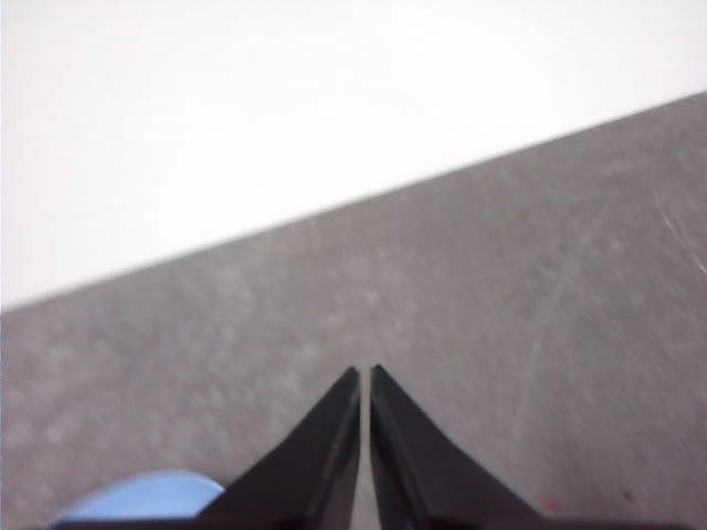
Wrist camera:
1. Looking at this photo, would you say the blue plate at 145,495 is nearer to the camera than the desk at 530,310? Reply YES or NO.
YES
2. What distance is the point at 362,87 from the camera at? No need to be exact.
The distance from the camera to the point at 362,87 comes out to 66 cm.
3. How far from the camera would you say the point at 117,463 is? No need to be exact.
As far as I can tell, the point at 117,463 is 40 cm from the camera.
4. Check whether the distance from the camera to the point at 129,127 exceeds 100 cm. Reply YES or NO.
NO
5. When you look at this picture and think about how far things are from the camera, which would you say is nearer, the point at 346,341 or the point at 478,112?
Of the two, the point at 346,341 and the point at 478,112, the one nearest the camera is the point at 346,341.
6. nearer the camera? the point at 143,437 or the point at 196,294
Of the point at 143,437 and the point at 196,294, nearest the camera position is the point at 143,437.
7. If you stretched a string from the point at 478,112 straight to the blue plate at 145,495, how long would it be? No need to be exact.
As the crow flies, the point at 478,112 to the blue plate at 145,495 is 58 cm.
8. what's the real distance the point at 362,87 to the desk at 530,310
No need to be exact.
The straight-line distance between the point at 362,87 and the desk at 530,310 is 39 cm.
